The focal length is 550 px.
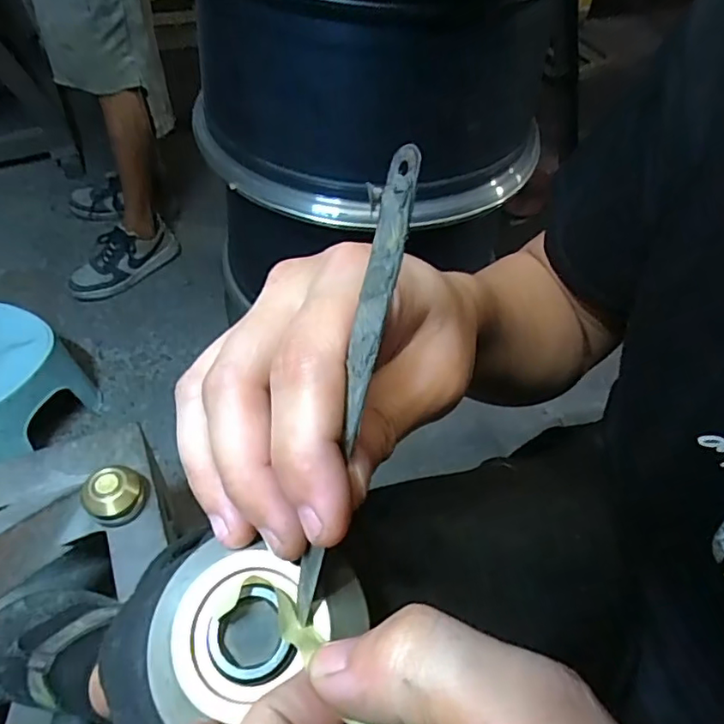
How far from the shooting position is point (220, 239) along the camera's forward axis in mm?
1386

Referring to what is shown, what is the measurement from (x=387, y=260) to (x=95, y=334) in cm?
113.1

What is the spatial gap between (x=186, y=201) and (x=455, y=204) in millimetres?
804

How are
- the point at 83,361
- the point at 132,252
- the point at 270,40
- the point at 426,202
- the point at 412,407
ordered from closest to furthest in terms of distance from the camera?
the point at 412,407
the point at 270,40
the point at 426,202
the point at 83,361
the point at 132,252

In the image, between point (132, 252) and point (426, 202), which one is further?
point (132, 252)

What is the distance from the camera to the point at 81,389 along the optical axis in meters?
0.993

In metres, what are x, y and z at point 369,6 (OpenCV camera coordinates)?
(0.007, -0.323, 0.504)

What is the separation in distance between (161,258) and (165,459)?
48.0cm

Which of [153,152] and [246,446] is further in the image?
[153,152]

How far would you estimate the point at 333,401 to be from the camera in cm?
14.1

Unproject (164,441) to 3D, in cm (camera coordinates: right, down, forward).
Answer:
(-36.4, 14.6, 102.0)

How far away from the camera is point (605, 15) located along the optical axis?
208.6 centimetres

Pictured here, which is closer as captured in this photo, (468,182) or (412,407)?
(412,407)

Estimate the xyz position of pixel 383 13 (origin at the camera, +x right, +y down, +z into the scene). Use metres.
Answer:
(0.019, -0.320, 0.510)

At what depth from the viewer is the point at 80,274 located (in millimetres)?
1155

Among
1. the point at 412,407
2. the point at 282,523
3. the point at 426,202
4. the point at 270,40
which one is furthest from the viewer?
the point at 426,202

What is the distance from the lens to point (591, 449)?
0.437m

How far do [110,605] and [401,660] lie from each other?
1.799 ft

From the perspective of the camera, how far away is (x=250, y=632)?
0.504ft

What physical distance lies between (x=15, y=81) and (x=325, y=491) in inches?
58.50

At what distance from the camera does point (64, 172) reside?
1359mm

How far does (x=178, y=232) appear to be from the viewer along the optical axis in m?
1.286

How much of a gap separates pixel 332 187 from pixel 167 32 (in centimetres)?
127.9
